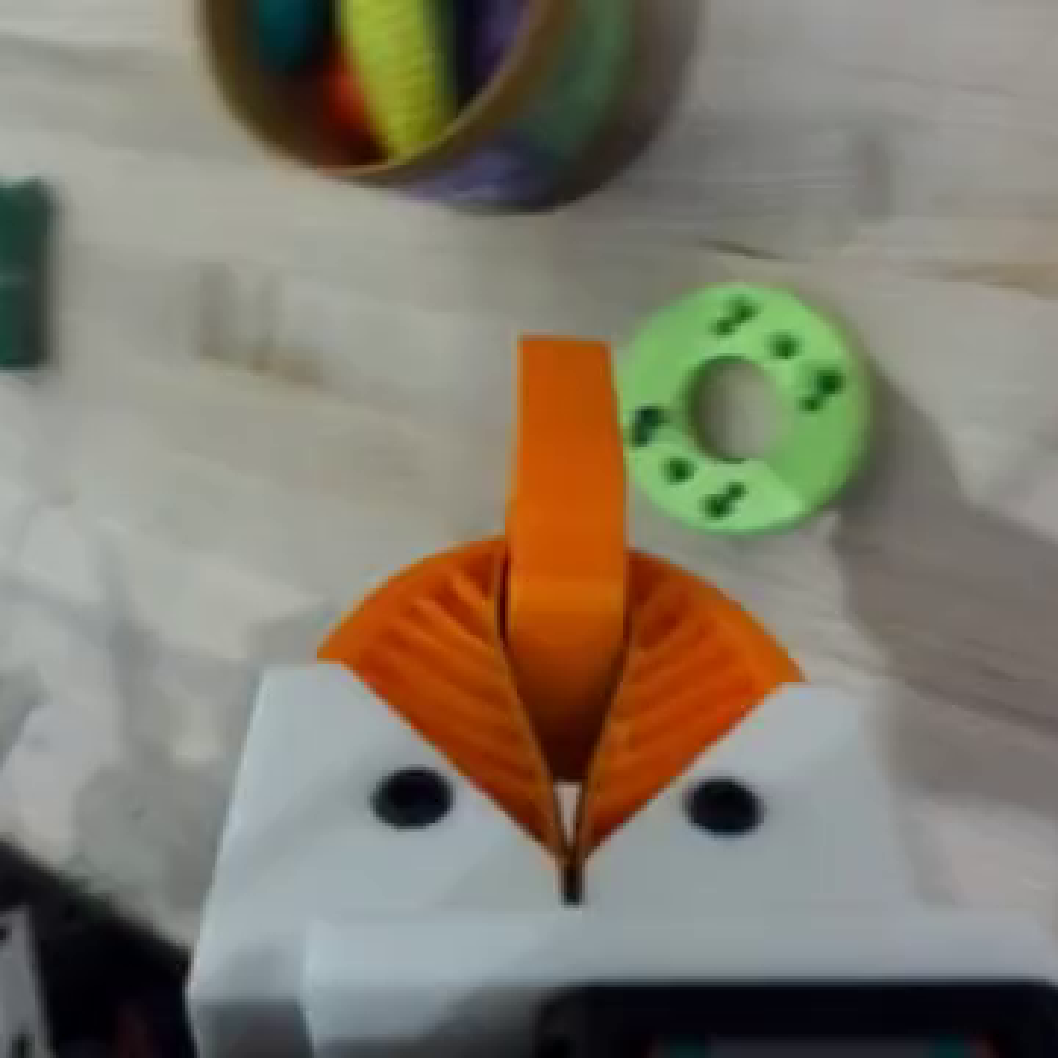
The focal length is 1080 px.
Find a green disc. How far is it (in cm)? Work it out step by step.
Location: (736, 498)
Endpoints: (745, 286), (745, 533)
Size in pixels = 533 − 286 = 247 px
True size ≈ 8.5 cm
Depth = focal length × true size ÷ size in pixels = 1080 × 8.5 ÷ 247 = 37.2 cm
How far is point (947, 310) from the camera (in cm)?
35.8
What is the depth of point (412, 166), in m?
0.337
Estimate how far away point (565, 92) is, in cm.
34.9
